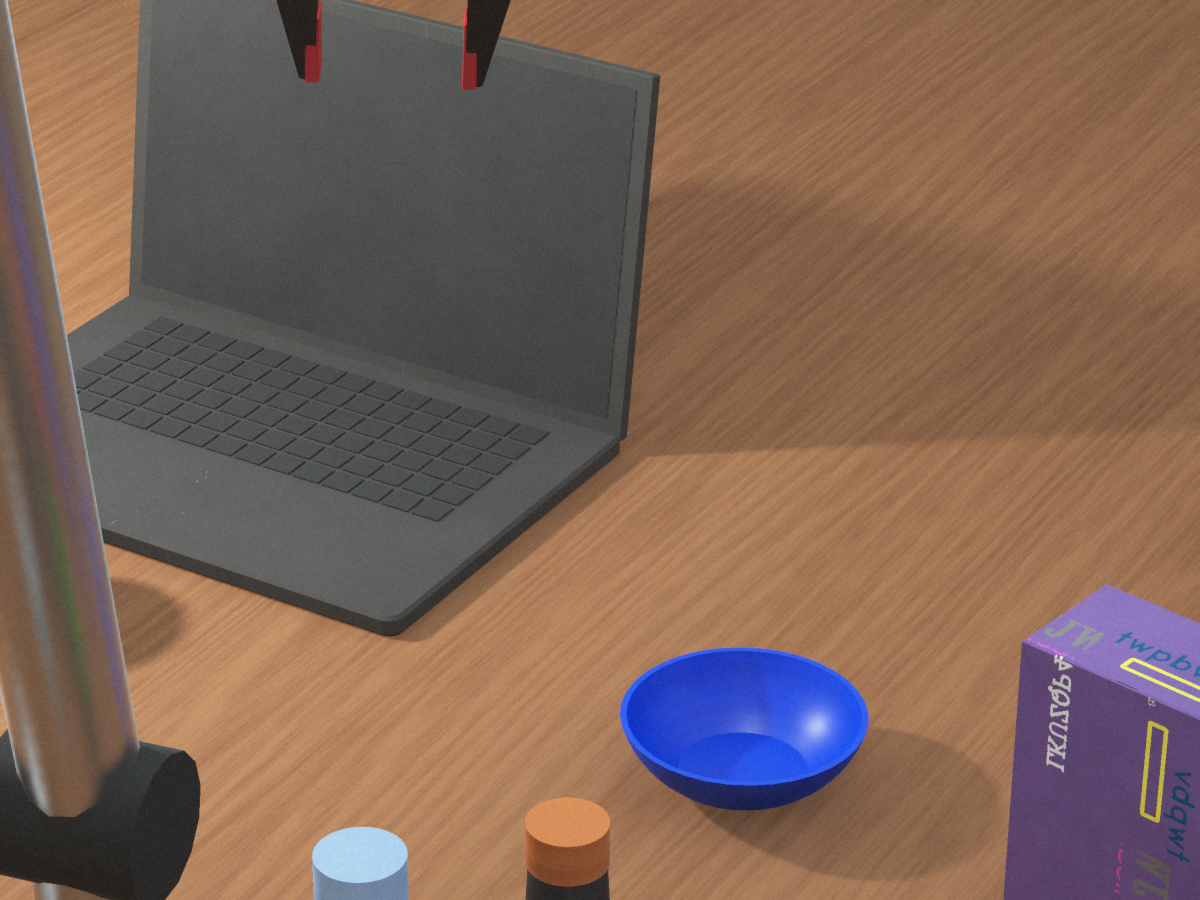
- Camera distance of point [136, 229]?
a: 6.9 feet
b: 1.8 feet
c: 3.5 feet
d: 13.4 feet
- a: 6.9 feet
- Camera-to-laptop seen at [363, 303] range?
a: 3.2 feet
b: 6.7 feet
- b: 6.7 feet
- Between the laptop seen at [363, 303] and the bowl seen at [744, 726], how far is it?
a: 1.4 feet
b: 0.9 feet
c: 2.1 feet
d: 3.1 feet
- a: 1.4 feet
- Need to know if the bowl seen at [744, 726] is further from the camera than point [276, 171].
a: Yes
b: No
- b: No
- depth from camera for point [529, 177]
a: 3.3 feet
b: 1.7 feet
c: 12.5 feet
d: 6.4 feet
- d: 6.4 feet
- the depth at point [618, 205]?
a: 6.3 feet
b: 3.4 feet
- a: 6.3 feet
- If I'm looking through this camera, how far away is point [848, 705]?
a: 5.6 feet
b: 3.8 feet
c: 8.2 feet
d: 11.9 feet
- a: 5.6 feet
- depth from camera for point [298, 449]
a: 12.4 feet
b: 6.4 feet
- b: 6.4 feet
